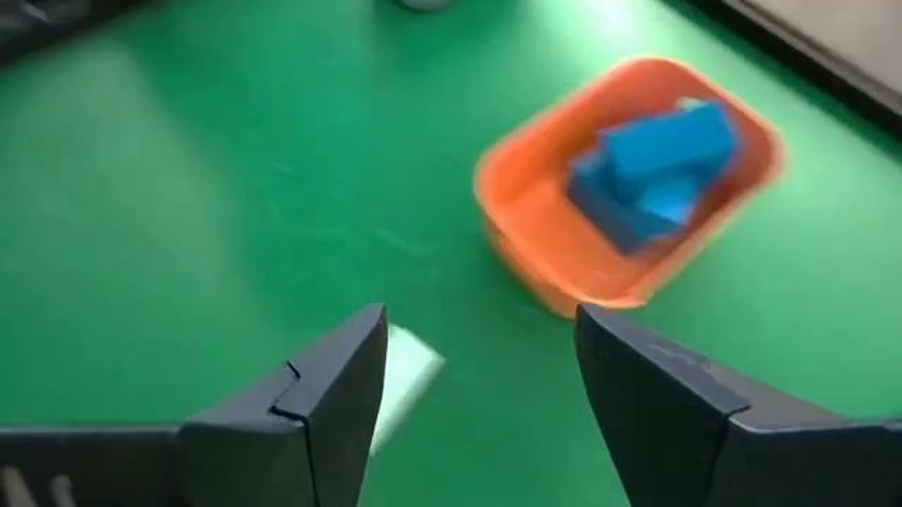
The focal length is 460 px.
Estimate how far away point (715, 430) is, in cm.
6.2
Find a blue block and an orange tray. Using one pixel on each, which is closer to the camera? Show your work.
Blue block: pixel (684, 141), depth ≈ 22.6 cm
Orange tray: pixel (550, 244), depth ≈ 27.6 cm
Depths: 22.6 < 27.6
Closer to the camera: blue block
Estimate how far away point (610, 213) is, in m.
0.261
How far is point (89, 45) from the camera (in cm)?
35.6
